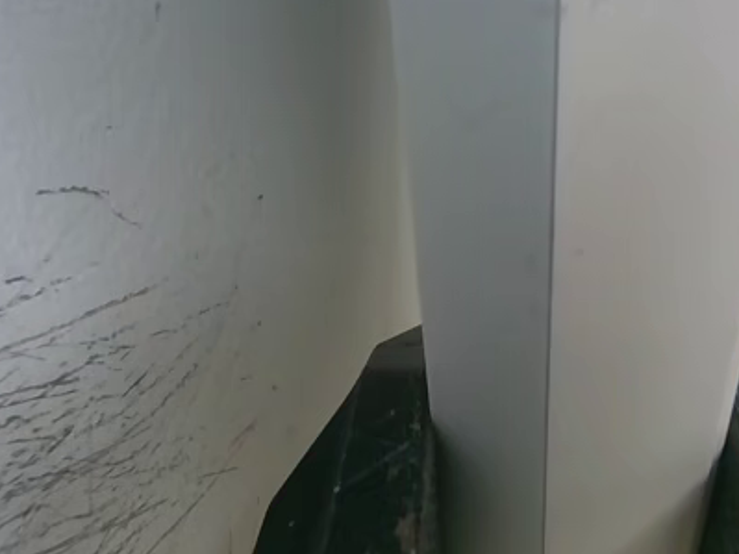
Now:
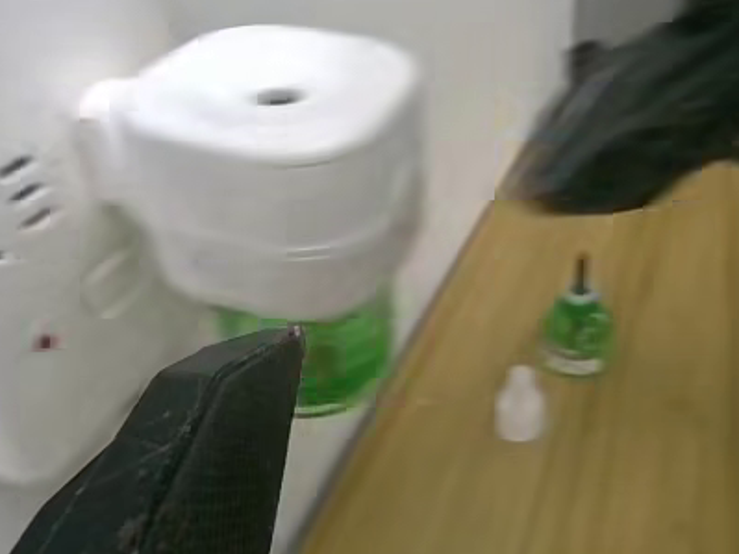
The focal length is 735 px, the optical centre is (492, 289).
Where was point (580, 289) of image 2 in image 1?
hidden
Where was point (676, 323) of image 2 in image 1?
out of view
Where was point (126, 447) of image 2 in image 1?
on the gripper
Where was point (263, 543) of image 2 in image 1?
on the gripper
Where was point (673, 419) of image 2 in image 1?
out of view
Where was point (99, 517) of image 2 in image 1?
on the gripper
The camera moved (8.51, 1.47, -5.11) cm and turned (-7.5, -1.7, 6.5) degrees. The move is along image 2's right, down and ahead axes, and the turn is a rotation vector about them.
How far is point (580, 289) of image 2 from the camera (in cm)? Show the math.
Match in image 1: hidden, so can't triangulate
Estimated depth: about 46.5 cm
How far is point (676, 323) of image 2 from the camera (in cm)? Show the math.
Match in image 1: out of view, so can't triangulate
Estimated depth: about 49.3 cm
